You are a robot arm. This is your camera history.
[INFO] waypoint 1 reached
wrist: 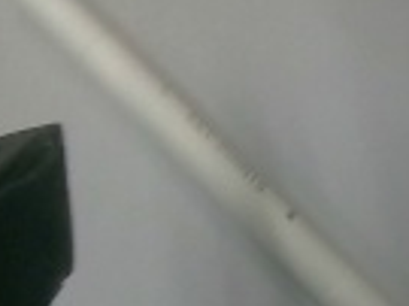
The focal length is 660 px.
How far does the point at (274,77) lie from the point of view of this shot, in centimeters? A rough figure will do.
19
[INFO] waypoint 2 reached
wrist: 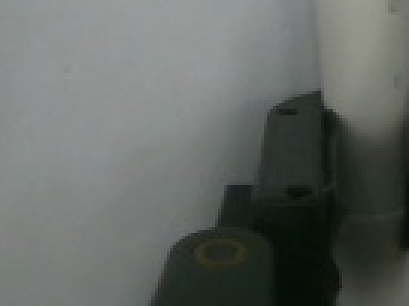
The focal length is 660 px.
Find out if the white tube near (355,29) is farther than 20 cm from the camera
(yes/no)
No
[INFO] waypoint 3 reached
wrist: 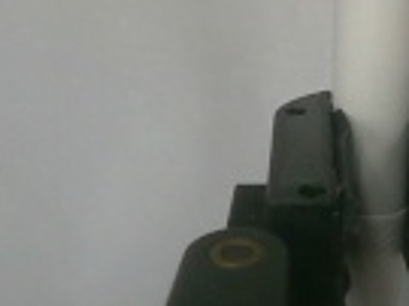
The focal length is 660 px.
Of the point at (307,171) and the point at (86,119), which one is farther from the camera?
point at (86,119)
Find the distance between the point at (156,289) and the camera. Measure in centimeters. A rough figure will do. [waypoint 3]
14
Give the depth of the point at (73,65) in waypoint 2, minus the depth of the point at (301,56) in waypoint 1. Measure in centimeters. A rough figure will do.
-9
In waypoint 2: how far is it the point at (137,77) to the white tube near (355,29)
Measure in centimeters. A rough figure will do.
4
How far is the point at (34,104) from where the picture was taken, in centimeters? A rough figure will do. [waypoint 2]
10
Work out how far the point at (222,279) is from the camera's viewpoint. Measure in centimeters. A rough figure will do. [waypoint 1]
18
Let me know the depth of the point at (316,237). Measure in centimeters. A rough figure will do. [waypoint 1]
18
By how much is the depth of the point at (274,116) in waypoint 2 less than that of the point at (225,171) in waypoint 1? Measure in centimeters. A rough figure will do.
9
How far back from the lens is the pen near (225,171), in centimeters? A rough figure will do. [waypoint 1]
18
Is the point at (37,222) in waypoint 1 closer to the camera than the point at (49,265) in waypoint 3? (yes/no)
Yes
